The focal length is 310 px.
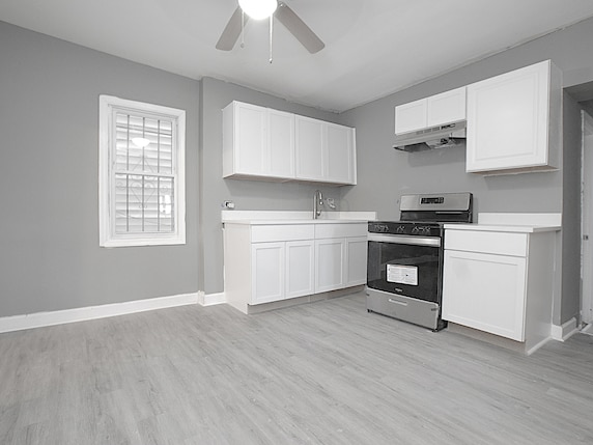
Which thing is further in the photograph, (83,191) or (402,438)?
(83,191)

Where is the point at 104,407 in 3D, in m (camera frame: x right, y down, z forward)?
(-1.03, 0.99, 1.69)

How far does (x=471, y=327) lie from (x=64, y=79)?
4319 millimetres

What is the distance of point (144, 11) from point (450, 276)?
3361 millimetres

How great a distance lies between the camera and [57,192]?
2.95 m

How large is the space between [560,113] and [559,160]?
389mm

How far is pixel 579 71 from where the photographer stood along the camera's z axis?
8.39 ft

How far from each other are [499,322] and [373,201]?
7.38 ft

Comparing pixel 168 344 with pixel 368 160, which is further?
pixel 368 160

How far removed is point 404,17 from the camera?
2541 millimetres

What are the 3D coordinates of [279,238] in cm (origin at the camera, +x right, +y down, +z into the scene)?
(-18, 17, 338)

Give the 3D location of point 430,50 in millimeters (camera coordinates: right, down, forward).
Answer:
(1307, -1675, 3032)

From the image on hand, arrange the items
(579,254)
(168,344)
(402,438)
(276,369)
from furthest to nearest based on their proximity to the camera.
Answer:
1. (579,254)
2. (168,344)
3. (276,369)
4. (402,438)

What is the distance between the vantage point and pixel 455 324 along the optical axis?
9.11 ft

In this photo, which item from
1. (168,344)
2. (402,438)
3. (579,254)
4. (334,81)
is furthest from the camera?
(334,81)

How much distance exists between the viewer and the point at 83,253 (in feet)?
10.1

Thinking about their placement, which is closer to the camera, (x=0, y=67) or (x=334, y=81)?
(x=0, y=67)

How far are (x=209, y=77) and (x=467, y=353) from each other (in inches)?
148

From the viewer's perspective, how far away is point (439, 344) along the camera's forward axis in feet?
8.25

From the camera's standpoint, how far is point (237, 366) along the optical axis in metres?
2.15

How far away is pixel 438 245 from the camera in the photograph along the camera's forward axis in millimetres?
2798

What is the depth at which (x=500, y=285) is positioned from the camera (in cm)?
243

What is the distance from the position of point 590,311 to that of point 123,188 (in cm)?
499
